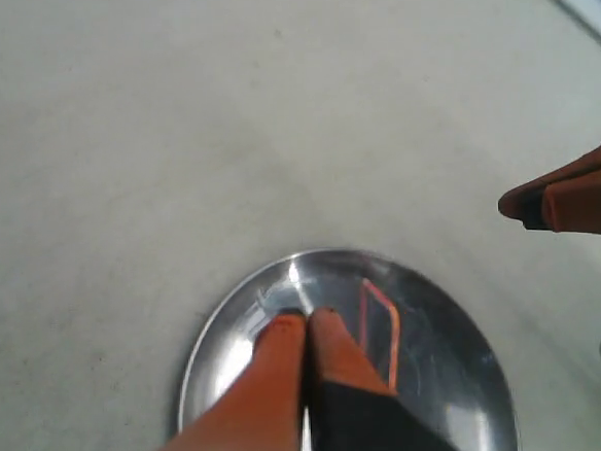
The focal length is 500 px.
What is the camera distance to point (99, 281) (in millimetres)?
398

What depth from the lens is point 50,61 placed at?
49.3cm

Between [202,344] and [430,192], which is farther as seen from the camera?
[430,192]

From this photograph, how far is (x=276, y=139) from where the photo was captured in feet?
1.677

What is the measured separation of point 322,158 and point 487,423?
0.913 ft

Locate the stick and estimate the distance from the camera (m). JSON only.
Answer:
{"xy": [394, 345], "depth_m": 0.429}

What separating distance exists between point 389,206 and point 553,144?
251 mm

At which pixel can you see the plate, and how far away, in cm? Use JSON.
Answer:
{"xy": [212, 330], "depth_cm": 39.0}

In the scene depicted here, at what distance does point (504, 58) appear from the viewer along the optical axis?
67.4 centimetres

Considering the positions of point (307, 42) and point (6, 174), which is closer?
point (6, 174)

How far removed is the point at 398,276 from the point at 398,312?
31 mm

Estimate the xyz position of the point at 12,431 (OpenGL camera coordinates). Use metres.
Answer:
(-0.186, -0.133, -0.336)

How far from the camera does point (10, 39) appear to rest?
0.494 metres

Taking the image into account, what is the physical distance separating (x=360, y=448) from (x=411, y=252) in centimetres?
42.5

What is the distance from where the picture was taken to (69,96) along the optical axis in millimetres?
478

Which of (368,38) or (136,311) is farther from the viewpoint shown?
(368,38)

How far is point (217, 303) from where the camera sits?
0.413 meters

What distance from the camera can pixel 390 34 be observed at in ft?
2.098

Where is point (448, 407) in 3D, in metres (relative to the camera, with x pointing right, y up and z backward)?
(0.118, -0.145, -0.414)
